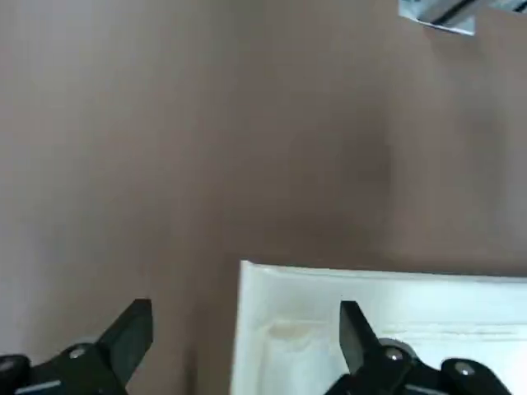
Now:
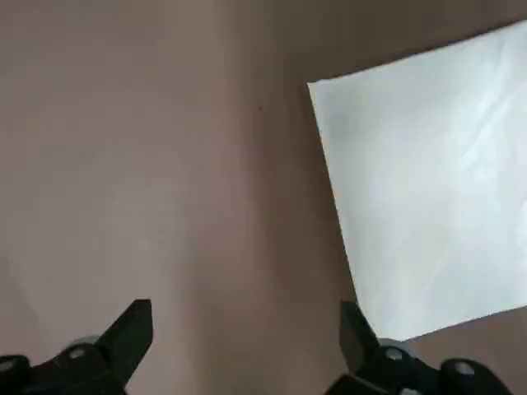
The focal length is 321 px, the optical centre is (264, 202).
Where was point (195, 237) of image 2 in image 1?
out of view
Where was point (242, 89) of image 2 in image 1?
[76, 293]
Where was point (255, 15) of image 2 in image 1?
[149, 147]
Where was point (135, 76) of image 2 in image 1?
out of view
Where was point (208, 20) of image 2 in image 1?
[37, 131]
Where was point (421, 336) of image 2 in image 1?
out of view
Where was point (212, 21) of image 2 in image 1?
[44, 136]
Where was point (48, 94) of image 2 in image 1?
out of view
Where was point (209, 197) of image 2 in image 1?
out of view
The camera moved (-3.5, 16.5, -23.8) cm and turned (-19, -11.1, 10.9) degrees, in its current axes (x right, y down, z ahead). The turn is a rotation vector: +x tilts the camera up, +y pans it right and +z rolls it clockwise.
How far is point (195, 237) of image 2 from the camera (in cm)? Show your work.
In image 1: out of view, so can't triangulate
Depth by eye ≈ 49.8 cm
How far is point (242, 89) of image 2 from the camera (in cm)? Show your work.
In image 1: (76, 293)
Lens distortion: small
Corrected for the turn = (76, 293) rotated by (19, 11.1, -10.9) degrees = (167, 206)
Disparity in y = 206 - 89 = 117 px
Pixels from centre = 206 - 202 = 4 px
Depth = (focal length × move down - pixels from centre × move ahead) / disparity = (321 × 16.5 - 4 × (-23.8)) / 117 = (5296.5 - (-95.2)) / 117 = 5391.7 / 117 = 46.1 cm
